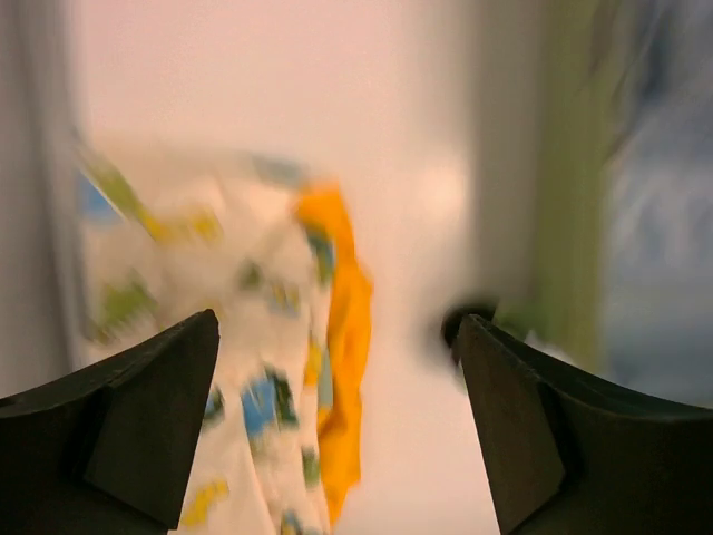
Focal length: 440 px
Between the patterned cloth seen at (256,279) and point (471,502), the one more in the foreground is the patterned cloth seen at (256,279).
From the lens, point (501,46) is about 295 millimetres away.
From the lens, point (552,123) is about 295 millimetres away.
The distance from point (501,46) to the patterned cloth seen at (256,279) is 233 millimetres.
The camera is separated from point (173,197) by 309 millimetres.
